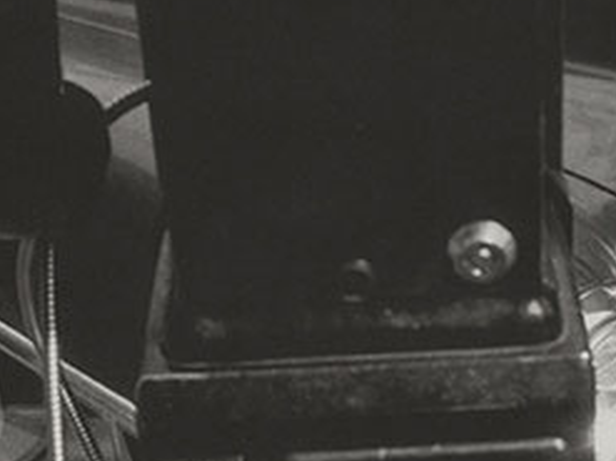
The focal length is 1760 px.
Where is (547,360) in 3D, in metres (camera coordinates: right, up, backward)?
(0.11, -0.06, -0.81)

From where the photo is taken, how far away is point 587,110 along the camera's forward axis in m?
1.67

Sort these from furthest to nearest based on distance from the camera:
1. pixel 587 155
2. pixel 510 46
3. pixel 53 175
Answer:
pixel 587 155 → pixel 53 175 → pixel 510 46

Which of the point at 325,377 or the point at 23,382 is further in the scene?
the point at 23,382

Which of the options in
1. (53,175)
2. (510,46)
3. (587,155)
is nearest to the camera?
(510,46)

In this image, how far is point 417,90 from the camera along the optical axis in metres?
0.76

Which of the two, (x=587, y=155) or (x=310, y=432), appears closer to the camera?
(x=310, y=432)

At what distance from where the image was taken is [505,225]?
2.59 ft

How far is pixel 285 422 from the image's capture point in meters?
0.82

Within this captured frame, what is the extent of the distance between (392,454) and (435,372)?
4cm

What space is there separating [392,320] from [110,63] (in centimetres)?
88

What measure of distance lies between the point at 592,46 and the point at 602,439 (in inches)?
16.7

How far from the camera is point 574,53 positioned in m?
1.74

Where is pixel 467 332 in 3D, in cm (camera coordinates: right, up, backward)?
(7, -5, -82)

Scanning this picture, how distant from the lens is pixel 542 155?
787 mm

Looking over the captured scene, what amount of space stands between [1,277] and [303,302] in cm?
99

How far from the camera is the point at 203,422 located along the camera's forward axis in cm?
82

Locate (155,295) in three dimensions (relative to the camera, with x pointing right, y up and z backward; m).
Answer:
(-0.07, -0.03, -0.87)

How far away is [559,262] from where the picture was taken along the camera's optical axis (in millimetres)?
865

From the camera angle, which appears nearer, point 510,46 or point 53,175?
point 510,46

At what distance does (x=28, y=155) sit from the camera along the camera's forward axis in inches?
36.7

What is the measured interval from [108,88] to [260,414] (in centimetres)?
82

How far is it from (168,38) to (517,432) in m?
0.25
